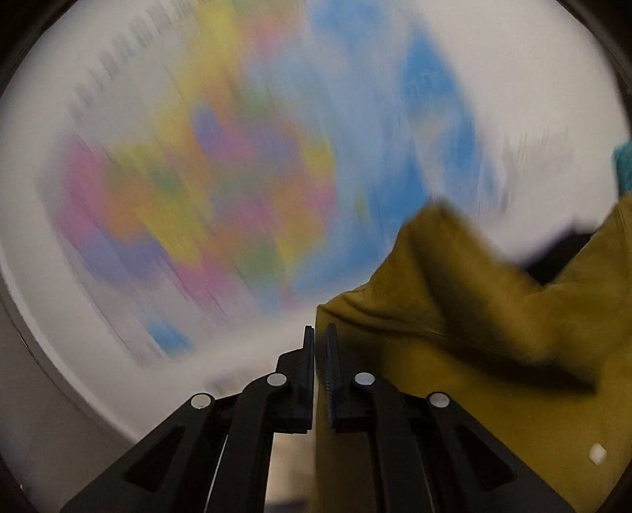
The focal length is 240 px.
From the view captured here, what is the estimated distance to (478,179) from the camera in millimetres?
282

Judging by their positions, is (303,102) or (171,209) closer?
(303,102)

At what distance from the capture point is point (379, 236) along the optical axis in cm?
32.2

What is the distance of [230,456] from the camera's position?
0.141 feet

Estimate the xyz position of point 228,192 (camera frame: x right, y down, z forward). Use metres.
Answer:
(-0.116, -0.100, 0.300)

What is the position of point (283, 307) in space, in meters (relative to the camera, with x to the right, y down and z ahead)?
(-0.048, 0.064, 0.368)

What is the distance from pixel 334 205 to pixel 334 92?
153 mm

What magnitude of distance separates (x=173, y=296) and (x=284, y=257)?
214 mm

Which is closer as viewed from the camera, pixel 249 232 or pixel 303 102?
pixel 303 102

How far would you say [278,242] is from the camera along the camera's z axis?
1.072 feet

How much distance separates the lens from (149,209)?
30.7 cm

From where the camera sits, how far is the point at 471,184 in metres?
0.285

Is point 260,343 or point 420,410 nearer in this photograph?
point 420,410

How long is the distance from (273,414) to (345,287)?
0.963 feet

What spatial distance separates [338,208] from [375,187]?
5.7 cm

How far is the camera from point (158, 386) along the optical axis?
47.2 centimetres

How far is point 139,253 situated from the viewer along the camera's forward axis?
1.102ft
